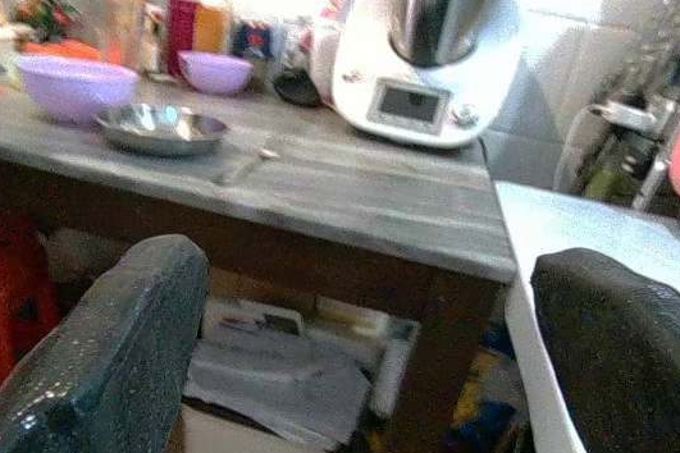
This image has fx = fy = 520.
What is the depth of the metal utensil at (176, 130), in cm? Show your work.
Actual size: about 13.6 cm
Opposite edges: (102, 127), (224, 133)
Size in pixels = sqrt((224 - 102)^2 + (133 - 127)^2) = 122 px
Distance from the camera = focal length * actual size / size in pixels = 520 * 13.6 / 122 = 58.0 cm
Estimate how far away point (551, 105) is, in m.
1.013
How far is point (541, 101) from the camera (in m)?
1.015
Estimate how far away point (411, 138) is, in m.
0.779
